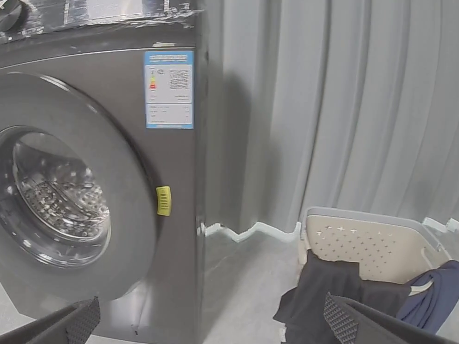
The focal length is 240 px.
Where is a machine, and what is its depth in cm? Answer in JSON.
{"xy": [69, 88], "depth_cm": 29.3}
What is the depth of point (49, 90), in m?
0.292
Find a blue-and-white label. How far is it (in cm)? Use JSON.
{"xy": [168, 70], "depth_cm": 31.5}
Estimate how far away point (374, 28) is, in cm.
77.6
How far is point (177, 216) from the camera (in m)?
0.410
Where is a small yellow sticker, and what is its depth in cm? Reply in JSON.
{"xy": [162, 189], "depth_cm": 39.0}
